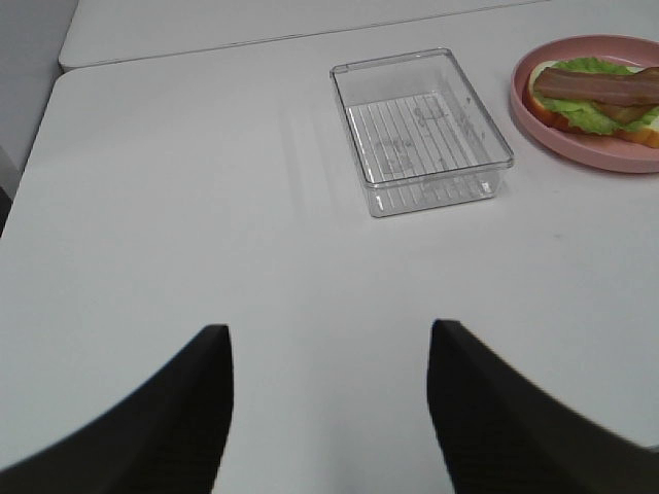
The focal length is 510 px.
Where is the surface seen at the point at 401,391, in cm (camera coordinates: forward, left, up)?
(36.3, -5.2, -11.9)

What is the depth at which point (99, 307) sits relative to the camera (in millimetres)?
428

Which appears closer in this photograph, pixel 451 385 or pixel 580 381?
pixel 451 385

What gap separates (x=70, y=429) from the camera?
0.362 metres

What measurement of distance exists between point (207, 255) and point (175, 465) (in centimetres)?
38.7

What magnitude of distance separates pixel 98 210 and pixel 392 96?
340 mm

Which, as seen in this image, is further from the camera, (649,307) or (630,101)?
(630,101)

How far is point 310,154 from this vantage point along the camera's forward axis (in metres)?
0.537

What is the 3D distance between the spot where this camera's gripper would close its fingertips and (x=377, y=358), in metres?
0.271

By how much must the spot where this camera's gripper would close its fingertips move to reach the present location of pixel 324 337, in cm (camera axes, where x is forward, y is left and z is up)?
(27.4, 0.2, -5.6)

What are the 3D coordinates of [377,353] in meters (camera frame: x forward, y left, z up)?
(0.383, -0.037, -0.097)

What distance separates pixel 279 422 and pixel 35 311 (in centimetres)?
23.3

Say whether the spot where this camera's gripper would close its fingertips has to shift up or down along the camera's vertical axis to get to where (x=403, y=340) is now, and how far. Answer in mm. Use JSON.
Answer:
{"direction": "down", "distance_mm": 57}

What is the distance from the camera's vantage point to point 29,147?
588 millimetres

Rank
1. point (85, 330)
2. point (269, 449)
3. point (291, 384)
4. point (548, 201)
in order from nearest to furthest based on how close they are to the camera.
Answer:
point (269, 449)
point (291, 384)
point (85, 330)
point (548, 201)

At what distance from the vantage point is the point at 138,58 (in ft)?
2.244

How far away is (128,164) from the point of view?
1.790 feet

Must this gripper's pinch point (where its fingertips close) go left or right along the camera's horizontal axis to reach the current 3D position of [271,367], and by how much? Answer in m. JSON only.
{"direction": "left", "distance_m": 0.042}

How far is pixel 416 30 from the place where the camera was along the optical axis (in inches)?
26.94

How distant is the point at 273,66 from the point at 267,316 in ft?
1.200

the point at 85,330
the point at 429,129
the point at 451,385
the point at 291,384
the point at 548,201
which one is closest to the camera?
the point at 451,385

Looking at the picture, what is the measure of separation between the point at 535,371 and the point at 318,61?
45.4cm

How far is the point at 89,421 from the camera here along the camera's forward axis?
36.5 centimetres

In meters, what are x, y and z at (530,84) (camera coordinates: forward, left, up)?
(0.547, -0.217, 0.149)

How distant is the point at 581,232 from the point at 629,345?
0.109m

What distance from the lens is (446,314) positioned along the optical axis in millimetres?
401

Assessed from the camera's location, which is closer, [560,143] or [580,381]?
[580,381]
